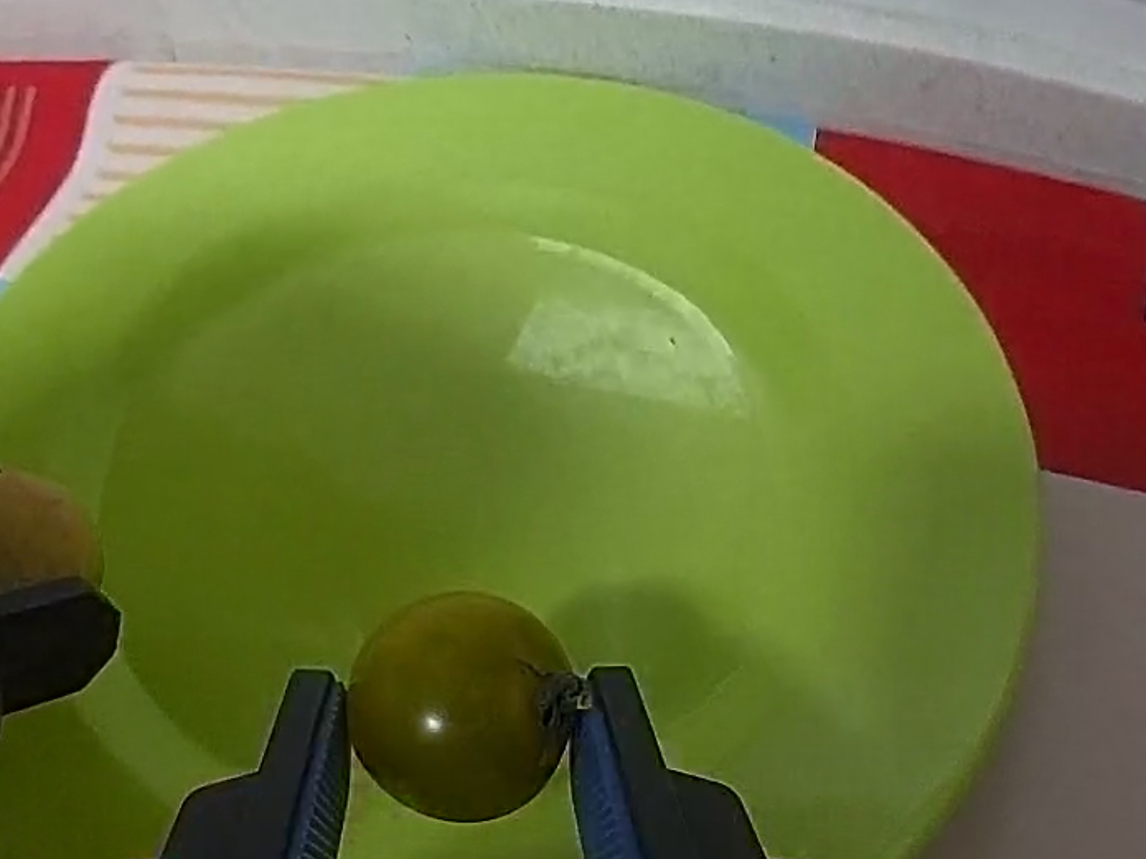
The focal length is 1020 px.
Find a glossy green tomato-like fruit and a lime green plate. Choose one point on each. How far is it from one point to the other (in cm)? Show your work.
Glossy green tomato-like fruit: at (465, 686), depth ≈ 11.1 cm
Lime green plate: at (586, 352), depth ≈ 20.2 cm
Offset across the image ≈ 5.0 cm
Depth offset = 20.2 - 11.1 = 9.1 cm
Total distance = √(offset across the image² + depth offset²) = √(5.0² + 9.1²) = 10.4 cm
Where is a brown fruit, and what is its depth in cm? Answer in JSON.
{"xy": [9, 530], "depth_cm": 13.8}
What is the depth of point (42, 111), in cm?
28.7
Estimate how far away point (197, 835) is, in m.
0.088
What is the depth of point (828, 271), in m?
0.194
